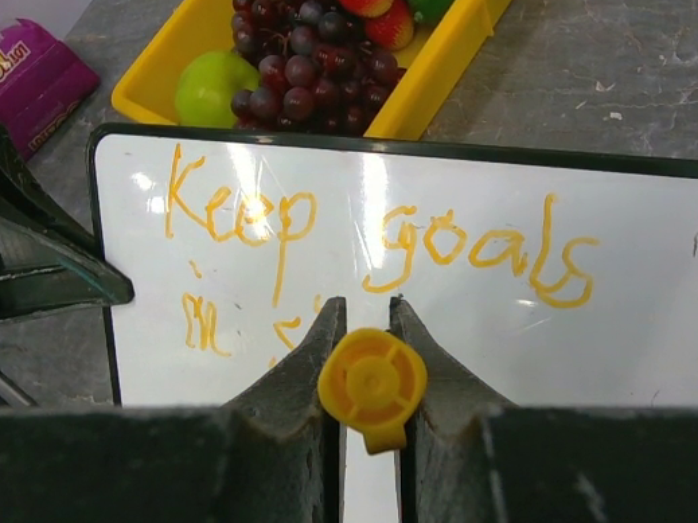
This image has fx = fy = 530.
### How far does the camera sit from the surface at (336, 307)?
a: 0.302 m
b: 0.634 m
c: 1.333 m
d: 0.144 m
d

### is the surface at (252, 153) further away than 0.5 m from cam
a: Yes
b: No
b

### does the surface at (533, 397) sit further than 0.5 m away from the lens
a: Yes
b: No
b

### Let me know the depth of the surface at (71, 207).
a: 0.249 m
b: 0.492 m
b

